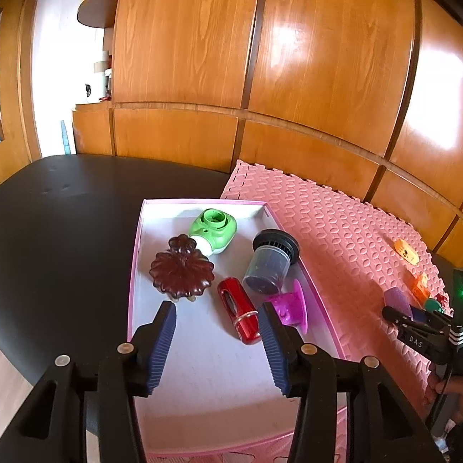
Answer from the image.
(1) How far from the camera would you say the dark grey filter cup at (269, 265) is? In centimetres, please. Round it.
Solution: 22
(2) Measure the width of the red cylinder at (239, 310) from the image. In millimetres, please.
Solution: 25
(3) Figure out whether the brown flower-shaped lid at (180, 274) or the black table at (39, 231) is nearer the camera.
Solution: brown flower-shaped lid
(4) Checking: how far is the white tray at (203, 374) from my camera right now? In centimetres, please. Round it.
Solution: 17
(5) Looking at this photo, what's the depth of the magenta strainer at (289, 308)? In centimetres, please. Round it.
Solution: 19
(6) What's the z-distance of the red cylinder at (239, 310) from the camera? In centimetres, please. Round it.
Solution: 20
